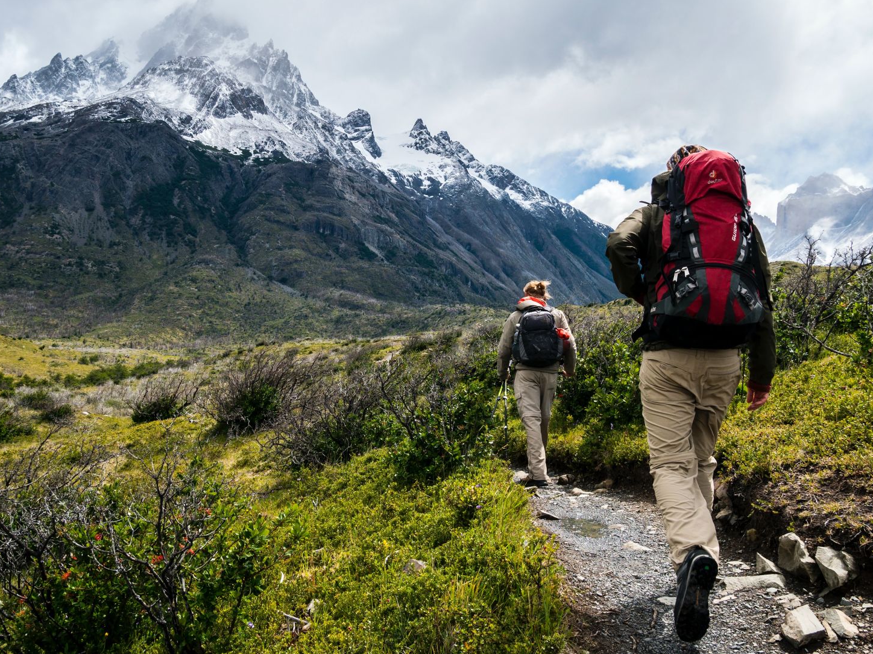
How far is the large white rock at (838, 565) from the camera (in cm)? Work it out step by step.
Edge pixels: (819, 546), (839, 587)
Actual size ~ 27.1 cm
Apparent size = sqrt((839 - 819)**2 + (587 - 546)**2) = 46 px
Focal length ~ 470 px
Depth = focal length * actual size / apparent size = 470 * 27.1 / 46 = 276.9 cm
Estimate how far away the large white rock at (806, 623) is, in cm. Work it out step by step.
Edge pixels: (783, 634), (819, 619)
Actual size ~ 20.4 cm
Apparent size = sqrt((819 - 783)**2 + (634 - 619)**2) = 39 px
Depth = focal length * actual size / apparent size = 470 * 20.4 / 39 = 245.8 cm
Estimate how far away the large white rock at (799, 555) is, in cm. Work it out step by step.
Edge pixels: (783, 534), (813, 583)
Actual size ~ 37.1 cm
Apparent size = sqrt((813 - 783)**2 + (583 - 534)**2) = 57 px
Depth = focal length * actual size / apparent size = 470 * 37.1 / 57 = 305.9 cm
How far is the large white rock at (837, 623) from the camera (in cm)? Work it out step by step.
Edge pixels: (828, 608), (853, 637)
Actual size ~ 20.2 cm
Apparent size = sqrt((853 - 828)**2 + (637 - 608)**2) = 38 px
Depth = focal length * actual size / apparent size = 470 * 20.2 / 38 = 249.8 cm
